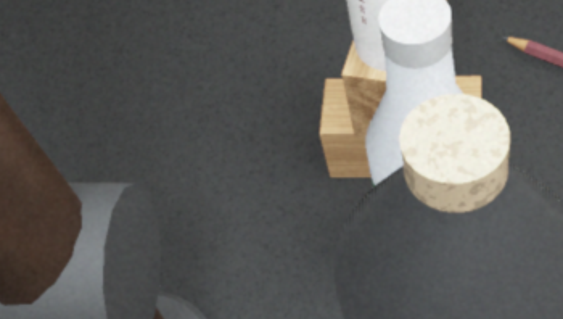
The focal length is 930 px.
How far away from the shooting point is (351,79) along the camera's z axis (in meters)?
0.53

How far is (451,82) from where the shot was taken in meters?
0.42

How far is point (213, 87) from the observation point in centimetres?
69.0

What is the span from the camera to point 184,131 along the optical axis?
0.67 m

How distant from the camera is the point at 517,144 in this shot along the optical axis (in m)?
0.62

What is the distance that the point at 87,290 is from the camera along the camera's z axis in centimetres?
39.0

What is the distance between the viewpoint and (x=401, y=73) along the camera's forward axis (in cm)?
40.6
